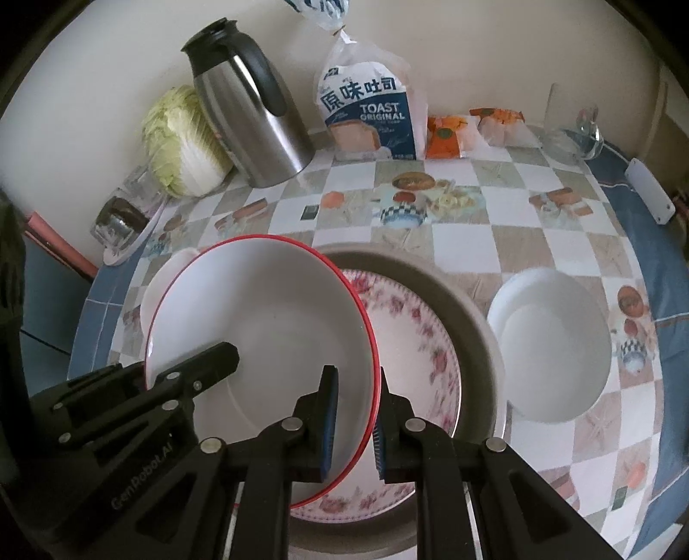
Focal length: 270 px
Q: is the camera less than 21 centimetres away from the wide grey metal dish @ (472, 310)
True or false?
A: True
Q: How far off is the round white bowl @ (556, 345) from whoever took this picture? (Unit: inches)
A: 6.5 inches
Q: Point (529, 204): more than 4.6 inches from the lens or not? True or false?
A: True
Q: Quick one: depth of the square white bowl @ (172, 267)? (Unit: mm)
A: 265 millimetres
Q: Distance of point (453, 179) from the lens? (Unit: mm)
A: 286 millimetres
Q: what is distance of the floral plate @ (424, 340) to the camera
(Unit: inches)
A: 6.9 inches
